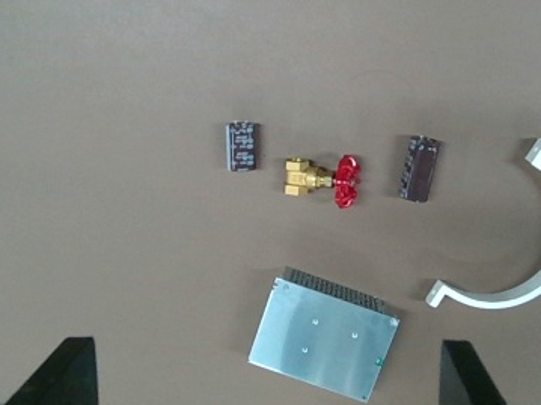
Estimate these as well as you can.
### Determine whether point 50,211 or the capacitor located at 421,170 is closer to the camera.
capacitor located at 421,170

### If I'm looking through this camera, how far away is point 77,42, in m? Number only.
0.597

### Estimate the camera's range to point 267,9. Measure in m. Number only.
0.563

